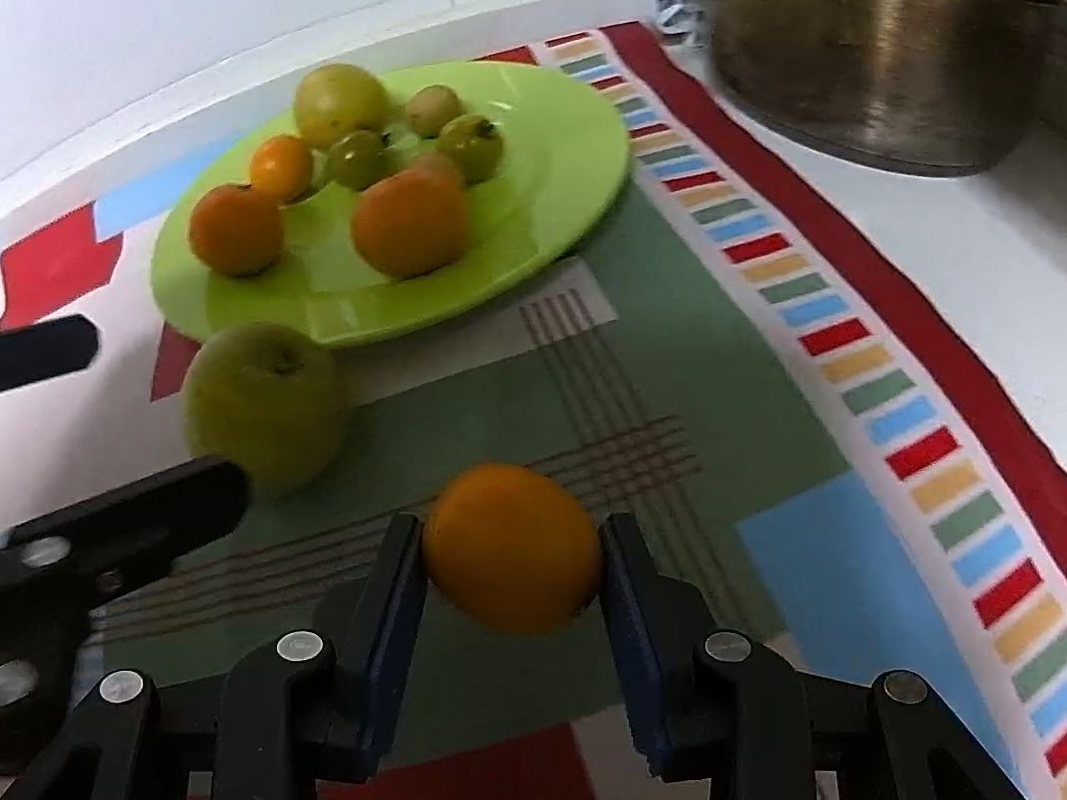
Sweeping your gaze up the frame from its lower edge, which would you notice first, the small orange @ [511, 550] or the apple @ [262, 393]?
The small orange.

If a detector's box for the apple @ [262, 393] landed squarely on the small orange @ [511, 550], is the box displaced to the left or right of where it belongs?
Right.

Hit the steel pot @ [886, 52] from its left side, as seen in the image: would it move toward the picture's middle?
No.

Sorting the small orange @ [511, 550] and the apple @ [262, 393] by pixel x in descending order, which comes first, the small orange @ [511, 550] or the apple @ [262, 393]?
The small orange.

